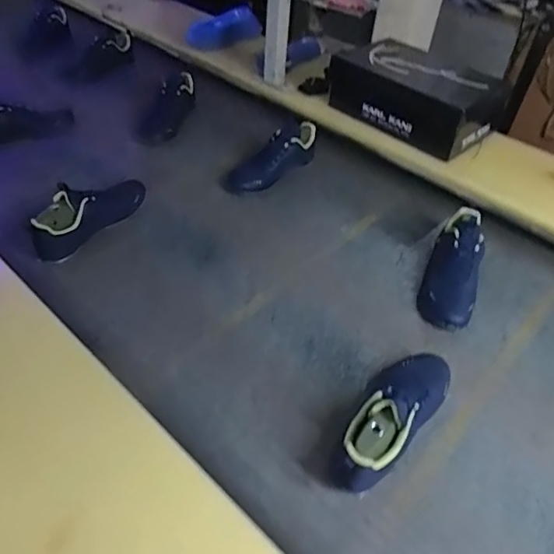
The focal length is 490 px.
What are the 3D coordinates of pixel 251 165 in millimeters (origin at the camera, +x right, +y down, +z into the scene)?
(-54, -238, 1049)

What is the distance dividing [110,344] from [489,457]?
54.5cm

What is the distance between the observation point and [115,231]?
0.89 meters

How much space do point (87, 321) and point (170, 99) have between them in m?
0.65

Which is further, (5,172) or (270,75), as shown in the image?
(270,75)

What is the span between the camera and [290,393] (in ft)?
2.29

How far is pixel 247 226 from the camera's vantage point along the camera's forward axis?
0.96 meters

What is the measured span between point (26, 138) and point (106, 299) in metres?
0.49

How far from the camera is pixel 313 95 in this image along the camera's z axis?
1308mm

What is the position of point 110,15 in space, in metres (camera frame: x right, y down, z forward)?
(-0.563, -0.883, 1.662)

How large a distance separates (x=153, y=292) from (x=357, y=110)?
0.72 metres

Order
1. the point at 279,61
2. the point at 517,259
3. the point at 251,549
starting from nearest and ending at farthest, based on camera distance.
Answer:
1. the point at 251,549
2. the point at 517,259
3. the point at 279,61

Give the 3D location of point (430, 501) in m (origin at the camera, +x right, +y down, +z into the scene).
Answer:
(0.185, 0.271, 0.594)

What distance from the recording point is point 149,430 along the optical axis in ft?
1.79

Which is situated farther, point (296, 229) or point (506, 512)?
point (296, 229)

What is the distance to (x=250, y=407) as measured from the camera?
67.7cm

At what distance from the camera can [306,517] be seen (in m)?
0.58

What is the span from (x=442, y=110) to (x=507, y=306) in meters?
0.46

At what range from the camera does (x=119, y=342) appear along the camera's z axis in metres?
0.72

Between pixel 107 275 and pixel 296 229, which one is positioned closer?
pixel 107 275

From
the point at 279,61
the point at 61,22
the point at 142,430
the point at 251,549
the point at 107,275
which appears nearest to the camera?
the point at 251,549

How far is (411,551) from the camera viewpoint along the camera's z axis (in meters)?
0.56

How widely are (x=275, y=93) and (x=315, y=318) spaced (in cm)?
79.0
